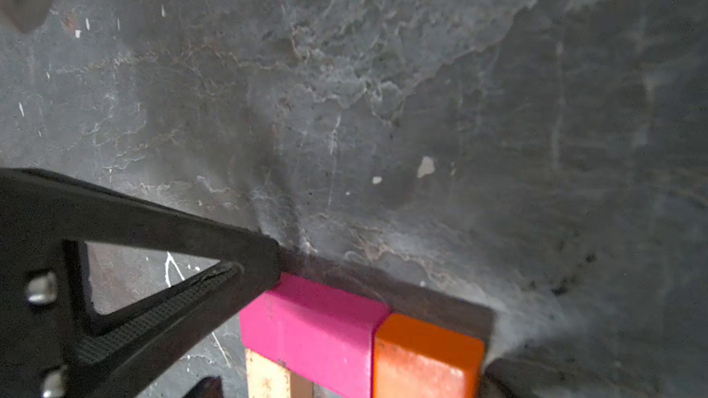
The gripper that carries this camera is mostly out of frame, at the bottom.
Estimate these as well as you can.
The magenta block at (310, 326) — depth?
0.107 metres
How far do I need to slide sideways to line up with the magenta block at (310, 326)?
left by 0.016 metres
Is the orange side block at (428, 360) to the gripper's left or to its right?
right
